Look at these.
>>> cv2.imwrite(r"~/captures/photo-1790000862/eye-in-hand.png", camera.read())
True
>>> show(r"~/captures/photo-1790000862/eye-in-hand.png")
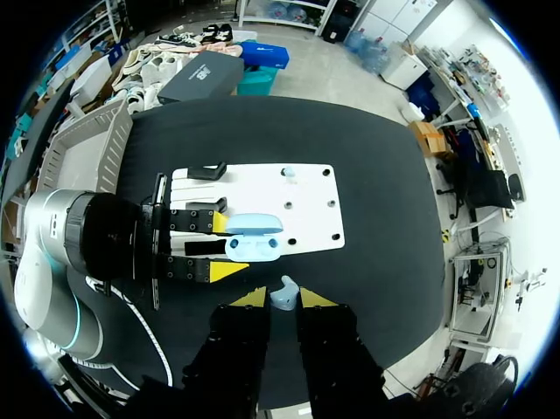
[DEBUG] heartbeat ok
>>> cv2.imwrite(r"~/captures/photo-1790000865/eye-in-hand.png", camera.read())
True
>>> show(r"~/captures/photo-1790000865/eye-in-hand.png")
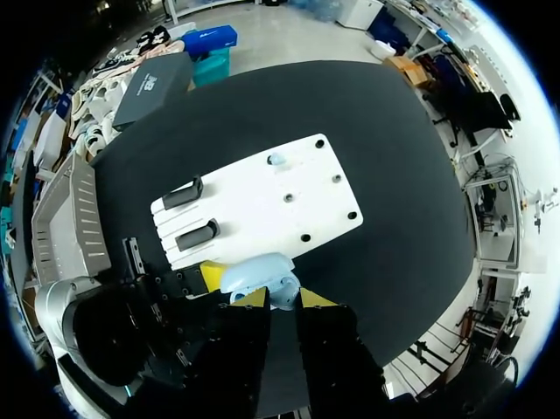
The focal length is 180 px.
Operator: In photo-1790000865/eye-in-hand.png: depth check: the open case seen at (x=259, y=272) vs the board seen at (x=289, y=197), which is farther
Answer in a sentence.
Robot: I'd go with the board.
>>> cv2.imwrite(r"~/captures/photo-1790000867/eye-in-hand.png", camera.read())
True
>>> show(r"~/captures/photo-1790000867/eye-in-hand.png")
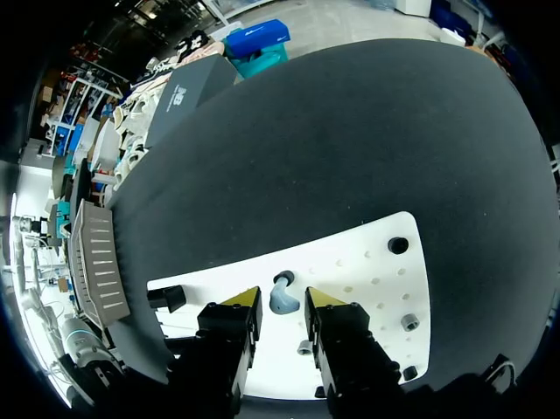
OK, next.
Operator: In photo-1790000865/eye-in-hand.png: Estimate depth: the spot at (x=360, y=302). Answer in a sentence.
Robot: That's 27.3 cm.
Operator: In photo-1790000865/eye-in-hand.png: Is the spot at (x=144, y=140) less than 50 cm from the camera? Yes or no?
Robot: yes
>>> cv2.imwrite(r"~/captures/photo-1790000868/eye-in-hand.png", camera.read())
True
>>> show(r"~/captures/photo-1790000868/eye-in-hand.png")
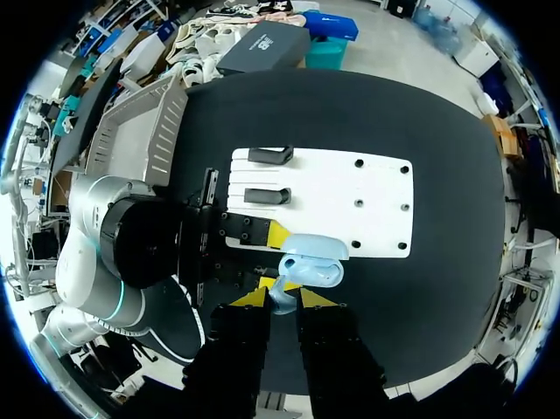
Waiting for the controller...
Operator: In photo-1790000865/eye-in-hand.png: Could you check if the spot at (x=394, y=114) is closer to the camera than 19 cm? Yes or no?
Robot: no
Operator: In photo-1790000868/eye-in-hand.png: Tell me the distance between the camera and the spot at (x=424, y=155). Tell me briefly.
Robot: Maybe 24.5 cm.
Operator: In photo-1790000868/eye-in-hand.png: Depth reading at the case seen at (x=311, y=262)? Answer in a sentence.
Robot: The camera is 12.9 cm from the case seen at (x=311, y=262).
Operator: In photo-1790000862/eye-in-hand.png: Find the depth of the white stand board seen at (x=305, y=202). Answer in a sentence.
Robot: I'd estimate 31.7 cm.
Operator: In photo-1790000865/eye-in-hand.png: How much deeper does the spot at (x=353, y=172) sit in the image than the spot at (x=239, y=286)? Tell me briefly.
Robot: Around 18.1 cm, I think.
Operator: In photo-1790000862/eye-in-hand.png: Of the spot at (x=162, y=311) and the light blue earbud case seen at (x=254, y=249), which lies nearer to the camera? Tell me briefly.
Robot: The light blue earbud case seen at (x=254, y=249).
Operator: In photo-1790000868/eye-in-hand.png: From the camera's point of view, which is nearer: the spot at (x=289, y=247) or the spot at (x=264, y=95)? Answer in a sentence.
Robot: That would be the spot at (x=289, y=247).
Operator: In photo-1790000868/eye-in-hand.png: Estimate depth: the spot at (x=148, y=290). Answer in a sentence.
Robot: I'd say 32.3 cm.
